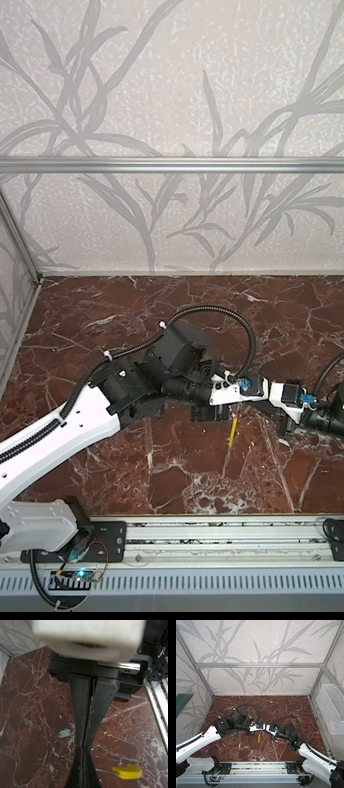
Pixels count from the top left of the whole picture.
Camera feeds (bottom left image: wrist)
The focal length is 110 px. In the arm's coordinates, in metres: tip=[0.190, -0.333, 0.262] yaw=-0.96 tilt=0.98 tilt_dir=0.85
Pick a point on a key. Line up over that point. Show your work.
Key: pixel (64, 733)
Spot straight below the gripper: (112, 752)
Error right in the image: about -0.156 m
Error up in the image: about 0.056 m
Image right, in the arm's axes = (cos(yaw), sin(yaw)) = (cos(-0.96), sin(-0.96)) = (0.574, -0.819)
Image up, in the arm's axes = (-sin(yaw), cos(yaw)) = (0.819, 0.574)
Move = error right * image right + error up * image up = -0.156 * (0.574, -0.819) + 0.056 * (0.819, 0.574) = (-0.044, 0.160) m
Goal = tip + move = (0.190, -0.333) + (-0.044, 0.160) = (0.146, -0.173) m
Length of the move = sqrt((-0.044)^2 + 0.160^2) = 0.166 m
Lined up before the move (within 0.02 m)? 0.166 >= 0.02, so no
